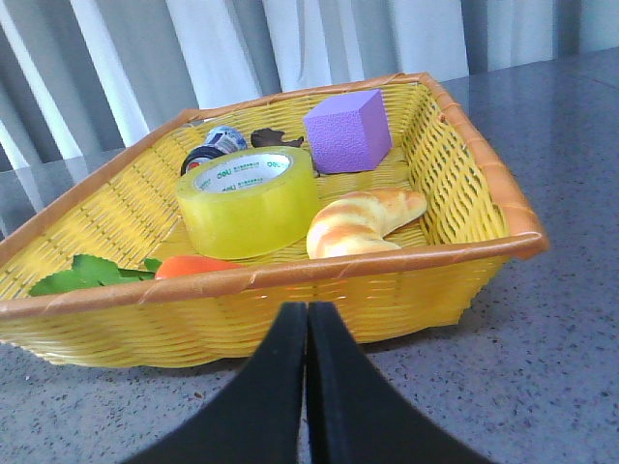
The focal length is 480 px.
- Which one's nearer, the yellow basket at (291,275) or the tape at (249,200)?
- the yellow basket
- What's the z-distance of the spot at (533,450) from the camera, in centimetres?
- ~18.9 centimetres
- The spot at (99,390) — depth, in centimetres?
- ~27.4 centimetres
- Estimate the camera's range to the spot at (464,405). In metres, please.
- ~0.213 metres
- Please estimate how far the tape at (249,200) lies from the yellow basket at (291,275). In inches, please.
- ~6.1 inches
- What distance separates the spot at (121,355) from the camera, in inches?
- ~9.7 inches
